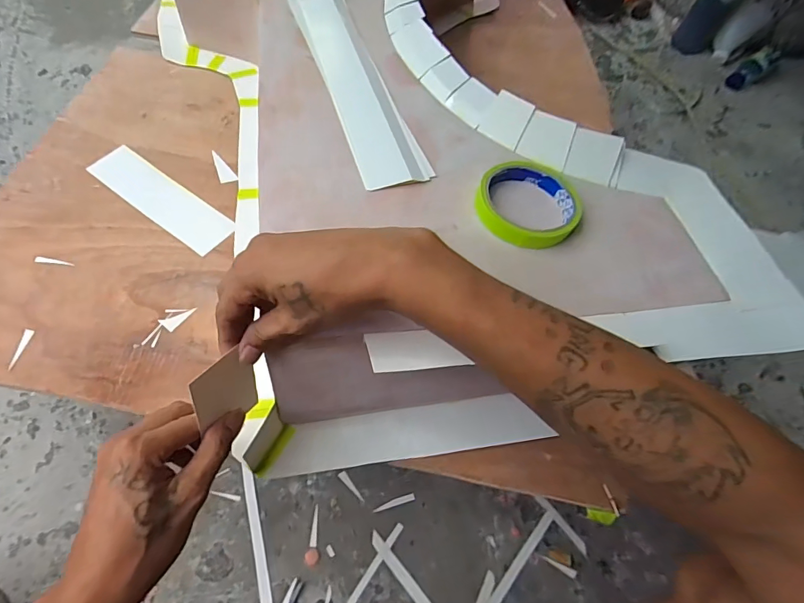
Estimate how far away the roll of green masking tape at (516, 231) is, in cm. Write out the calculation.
Opposite edges: (474, 207), (582, 207)
Real size ≈ 9.9 cm
Apparent size = 582 - 474 = 108 px
Focal length ≈ 420 px
Distance from the camera = focal length * real size / apparent size = 420 * 9.9 / 108 = 38.5 cm
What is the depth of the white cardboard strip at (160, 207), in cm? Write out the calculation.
Opposite edges: (102, 157), (221, 242)
Real size ≈ 18.8 cm
Apparent size = sqrt((221 - 102)^2 + (242 - 157)^2) = 146 px
Distance from the camera = focal length * real size / apparent size = 420 * 18.8 / 146 = 54.1 cm
